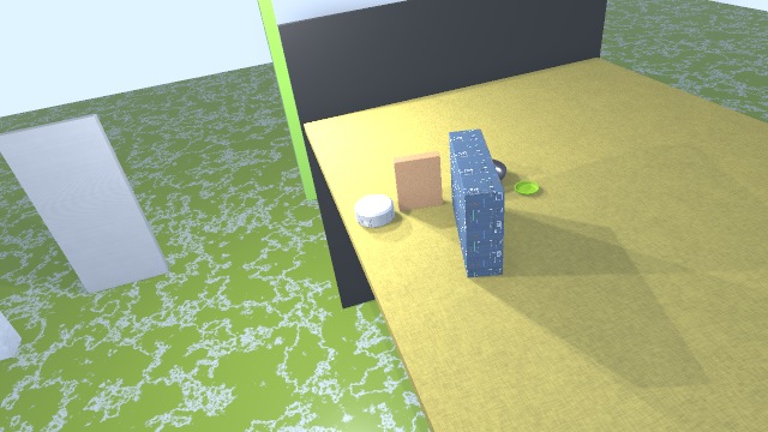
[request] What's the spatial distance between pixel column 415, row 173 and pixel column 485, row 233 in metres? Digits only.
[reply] 0.260
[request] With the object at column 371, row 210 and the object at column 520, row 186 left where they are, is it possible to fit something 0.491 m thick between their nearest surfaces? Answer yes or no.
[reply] no
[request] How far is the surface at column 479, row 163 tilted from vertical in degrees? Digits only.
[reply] 90
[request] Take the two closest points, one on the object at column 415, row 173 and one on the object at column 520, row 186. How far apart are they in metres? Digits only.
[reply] 0.163
